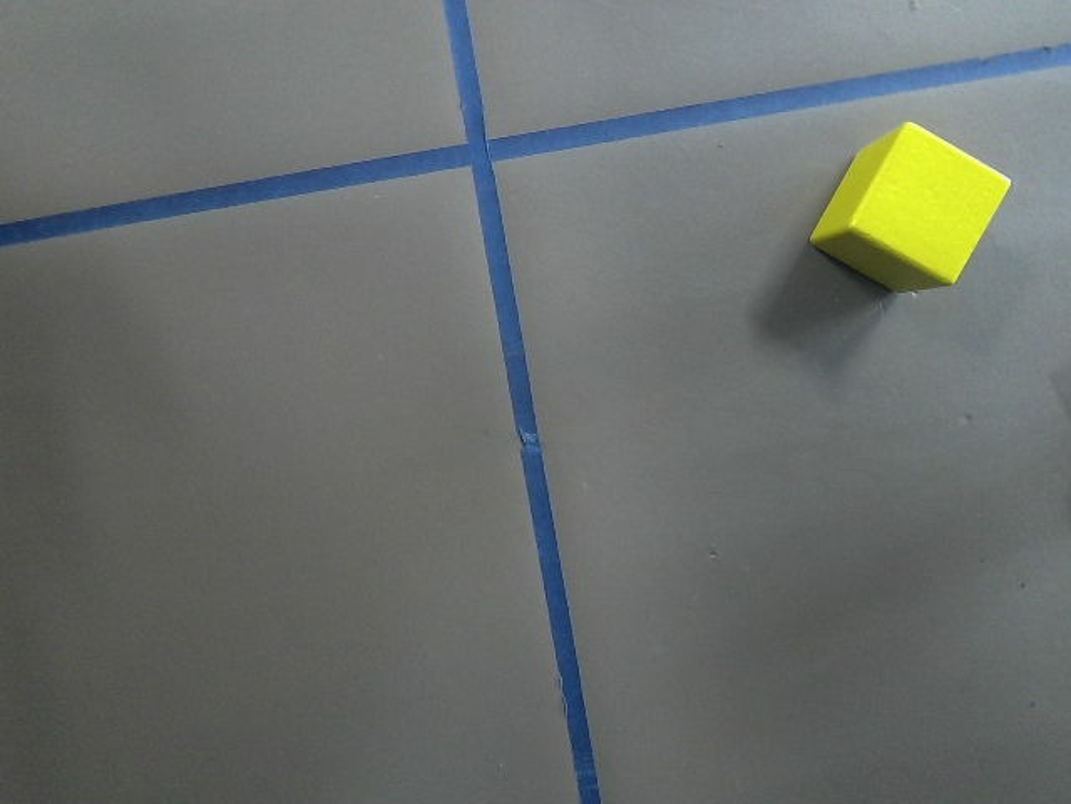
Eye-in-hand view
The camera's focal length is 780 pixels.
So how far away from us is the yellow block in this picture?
312 mm

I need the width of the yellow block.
65 mm

